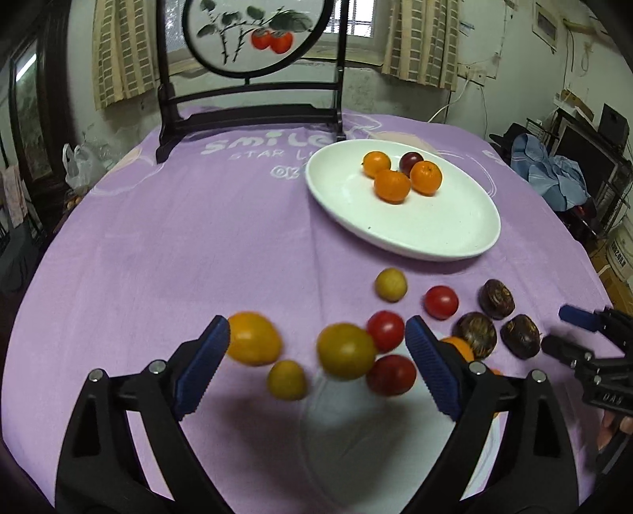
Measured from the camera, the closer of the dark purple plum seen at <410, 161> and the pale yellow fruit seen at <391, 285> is the pale yellow fruit.
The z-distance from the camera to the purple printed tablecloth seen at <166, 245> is 22 centimetres.
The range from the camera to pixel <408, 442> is 12 centimetres.
